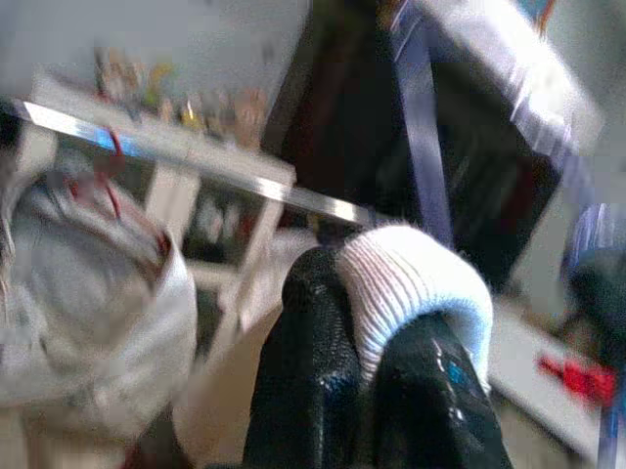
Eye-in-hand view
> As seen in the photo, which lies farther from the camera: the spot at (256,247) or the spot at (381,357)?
The spot at (256,247).
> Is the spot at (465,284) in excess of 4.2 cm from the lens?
Yep
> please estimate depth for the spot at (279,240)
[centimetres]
Approximately 87.3 cm.
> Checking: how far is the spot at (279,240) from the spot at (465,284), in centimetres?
The distance is about 81.3 cm.
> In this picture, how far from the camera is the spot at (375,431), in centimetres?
6.3 cm, roughly.
